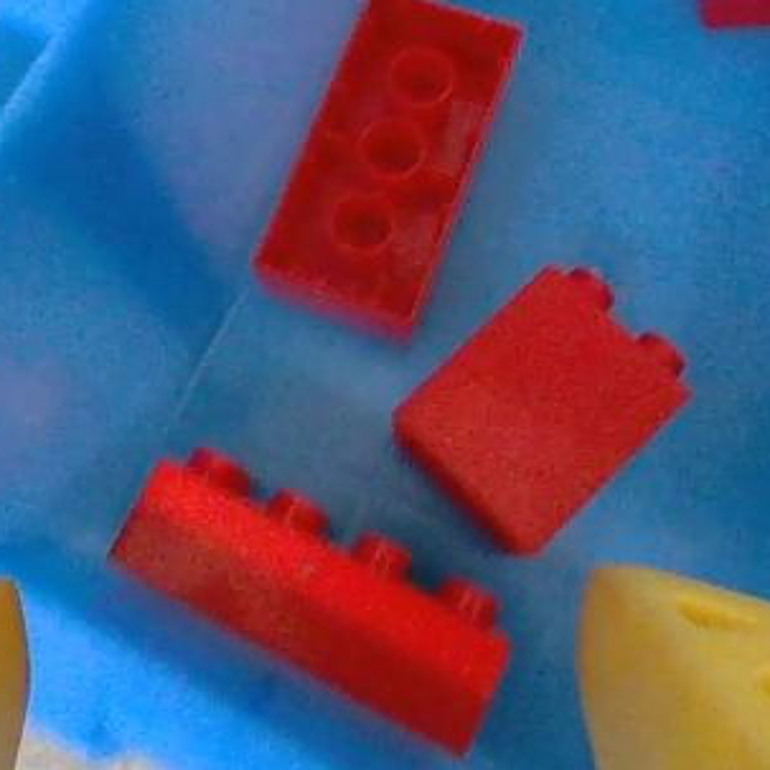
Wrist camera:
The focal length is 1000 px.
1. Please say whether the small red lego at pixel 540,407 is too wide for gripper fingers that open to 6 cm.
A. Yes B. No
B
2. camera fixed. does the small red lego at pixel 540,407 move left or right to get centred horizontally?
A. left B. right
A
